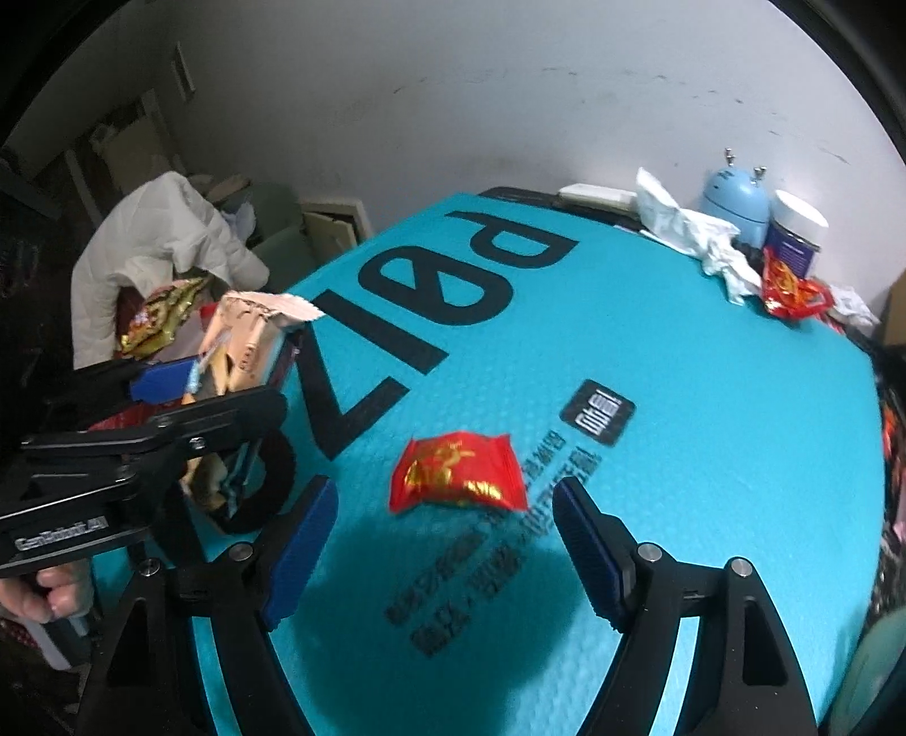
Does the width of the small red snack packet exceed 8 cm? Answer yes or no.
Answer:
no
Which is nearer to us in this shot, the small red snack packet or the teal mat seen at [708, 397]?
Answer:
The small red snack packet is nearer the lens.
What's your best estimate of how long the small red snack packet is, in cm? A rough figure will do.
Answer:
Best guess, 7 cm.
